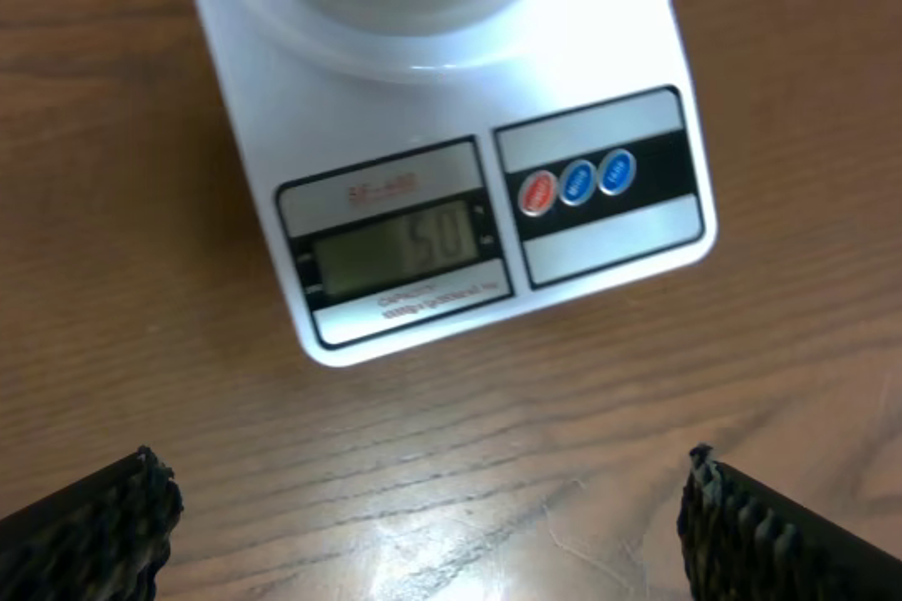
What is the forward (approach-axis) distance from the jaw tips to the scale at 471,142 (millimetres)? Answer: Approximately 112 mm.
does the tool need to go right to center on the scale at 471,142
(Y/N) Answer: Y
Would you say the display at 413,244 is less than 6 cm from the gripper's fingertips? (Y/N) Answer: N
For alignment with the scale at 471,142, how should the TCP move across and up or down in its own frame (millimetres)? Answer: 13 mm right, 41 mm up.
